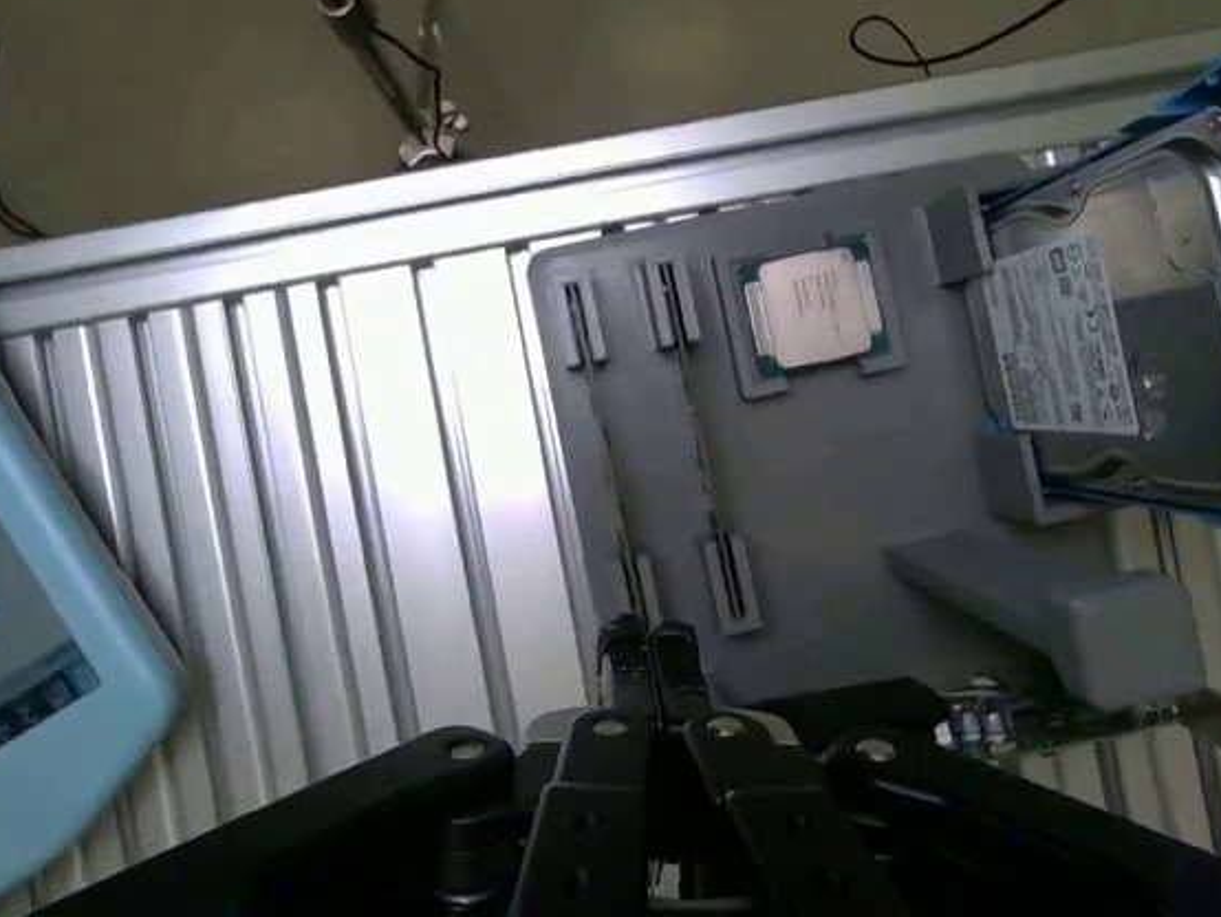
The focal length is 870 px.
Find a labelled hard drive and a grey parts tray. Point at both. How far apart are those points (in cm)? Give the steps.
Labelled hard drive: pixel (1120, 309), depth ≈ 24.3 cm
Grey parts tray: pixel (836, 464), depth ≈ 34.1 cm
Gap across the image ≈ 7.2 cm
Depth gap = 34.1 − 24.3 = 9.8 cm
Straight-line distance = √(gap across the image² + depth gap²) = √(7.2² + 9.8²) = 12.2 cm
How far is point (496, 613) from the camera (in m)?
0.353
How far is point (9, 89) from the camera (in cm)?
122.3
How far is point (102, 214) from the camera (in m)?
1.212
